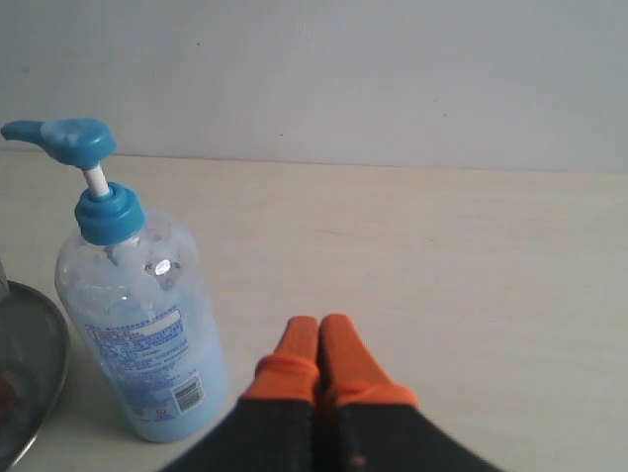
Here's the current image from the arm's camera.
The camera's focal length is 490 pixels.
Would you say the point at column 229, row 74 sits under 300 millimetres away from the camera? Return a boolean.
Answer:
False
Would you say the point at column 216, row 190 sits under 400 millimetres away from the camera? Return a boolean.
Answer:
False
Would you say the point at column 622, row 278 sits under 200 millimetres away from the camera? Return a boolean.
Answer:
False
Would you say the point at column 472, row 389 sits under 300 millimetres away from the camera? Return a boolean.
Answer:
False
Would you say the point at column 245, row 272 sits under 400 millimetres away from the camera? Return a boolean.
Answer:
False
